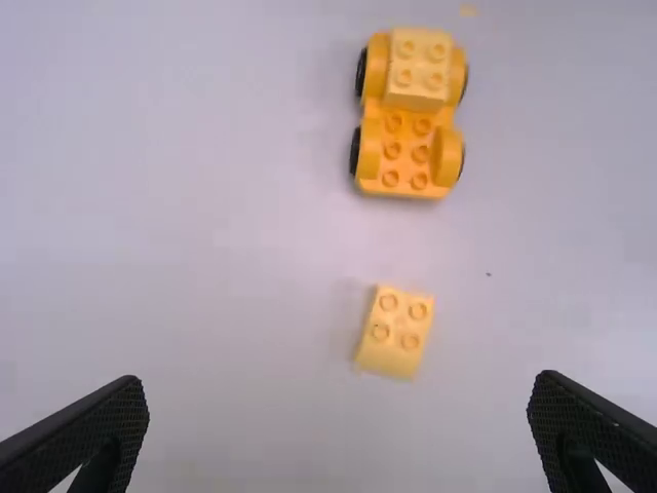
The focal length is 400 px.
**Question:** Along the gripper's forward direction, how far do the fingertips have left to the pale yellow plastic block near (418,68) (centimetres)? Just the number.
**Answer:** 15.7

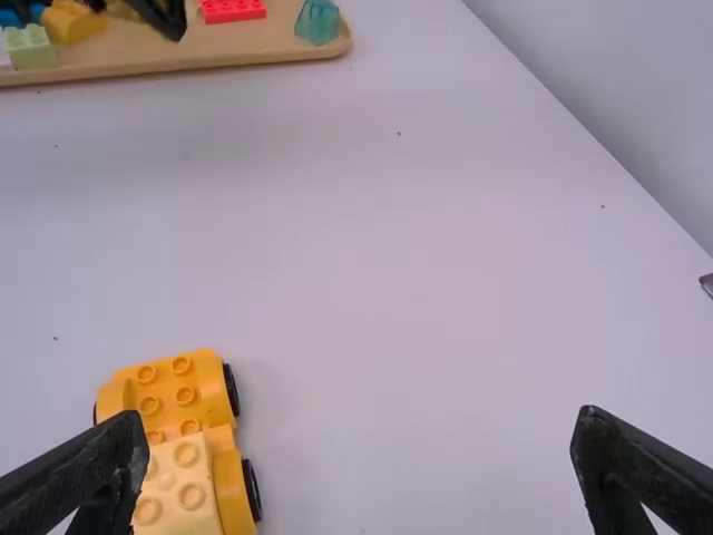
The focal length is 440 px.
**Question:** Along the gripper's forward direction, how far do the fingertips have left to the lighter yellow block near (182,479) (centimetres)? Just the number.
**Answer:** 4.5

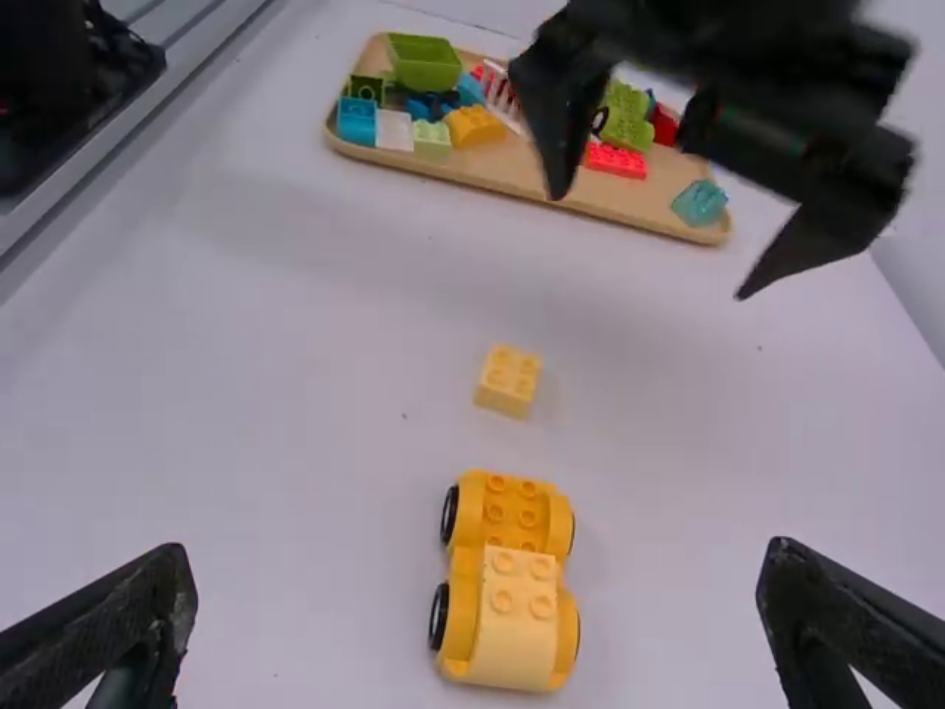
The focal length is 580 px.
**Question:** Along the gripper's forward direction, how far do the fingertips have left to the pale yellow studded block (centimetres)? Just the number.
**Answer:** 8.6

